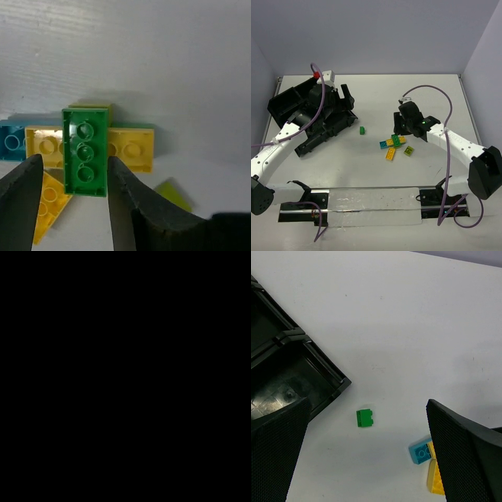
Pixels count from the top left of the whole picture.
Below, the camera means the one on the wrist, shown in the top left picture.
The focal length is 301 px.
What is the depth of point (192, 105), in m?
0.232
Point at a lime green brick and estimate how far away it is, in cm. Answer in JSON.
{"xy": [174, 194], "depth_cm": 24.6}
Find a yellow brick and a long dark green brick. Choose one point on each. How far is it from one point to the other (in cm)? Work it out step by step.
Yellow brick: pixel (132, 148), depth ≈ 22.0 cm
Long dark green brick: pixel (85, 151), depth ≈ 21.7 cm
Offset across the image ≈ 3.5 cm
Depth offset = 22.0 - 21.7 = 0.3 cm
Total distance = sqrt(offset across the image^2 + depth offset^2) = sqrt(3.5^2 + 0.3^2) = 3.5 cm
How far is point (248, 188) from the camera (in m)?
0.237
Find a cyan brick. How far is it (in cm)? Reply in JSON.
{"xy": [8, 140], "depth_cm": 24.6}
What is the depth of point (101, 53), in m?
0.237
